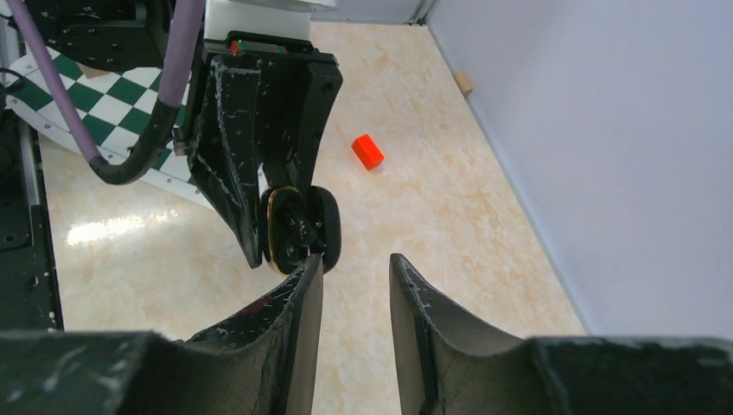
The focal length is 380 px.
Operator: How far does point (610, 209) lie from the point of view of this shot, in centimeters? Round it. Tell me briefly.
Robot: Point (610, 209) is at a depth of 60 cm.
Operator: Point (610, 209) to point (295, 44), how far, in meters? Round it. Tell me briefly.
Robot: Straight-line distance, point (610, 209) to point (295, 44): 0.59 m.
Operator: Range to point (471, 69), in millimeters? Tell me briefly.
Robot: Point (471, 69) sits 789 mm from the camera.
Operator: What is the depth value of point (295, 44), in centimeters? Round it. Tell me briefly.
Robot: From where the picture was taken, point (295, 44) is about 21 cm away.
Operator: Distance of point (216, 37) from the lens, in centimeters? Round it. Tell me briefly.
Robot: In camera coordinates, point (216, 37) has a depth of 19 cm.
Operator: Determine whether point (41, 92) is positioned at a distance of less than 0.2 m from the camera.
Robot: no
